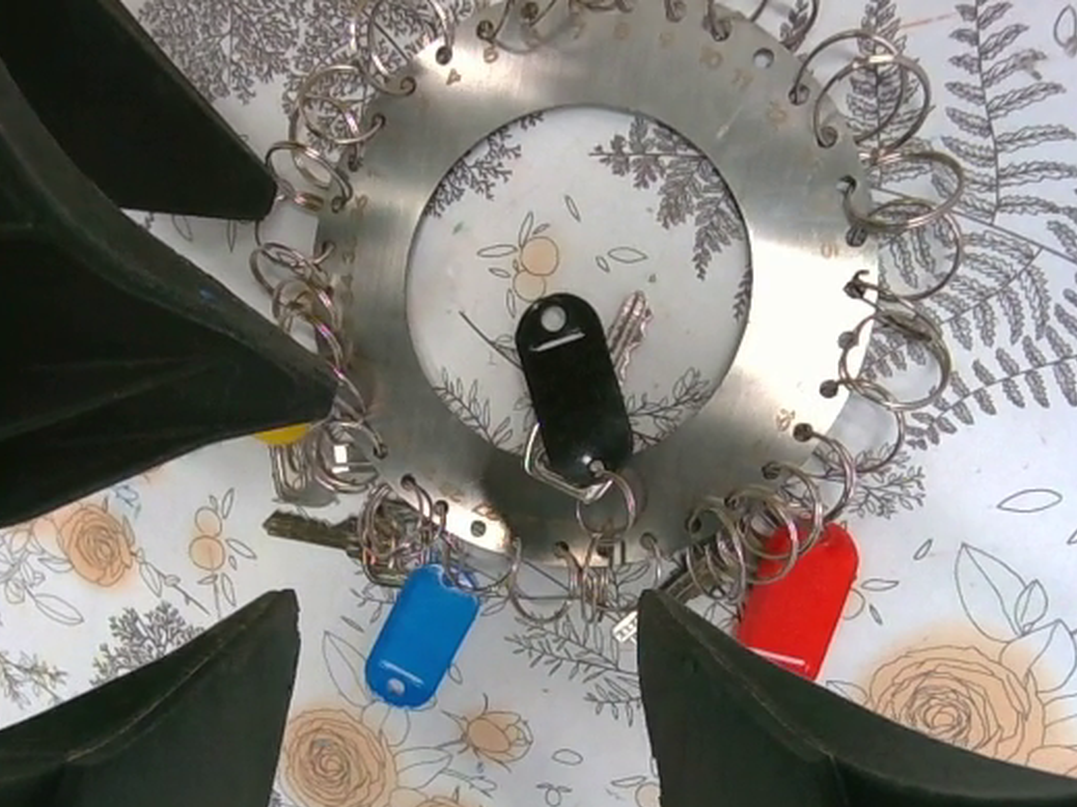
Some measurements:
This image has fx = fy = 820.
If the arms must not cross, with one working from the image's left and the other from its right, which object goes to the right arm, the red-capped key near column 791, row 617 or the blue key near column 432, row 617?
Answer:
the red-capped key
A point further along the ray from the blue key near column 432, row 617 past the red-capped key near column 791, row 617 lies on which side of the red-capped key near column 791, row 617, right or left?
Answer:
right
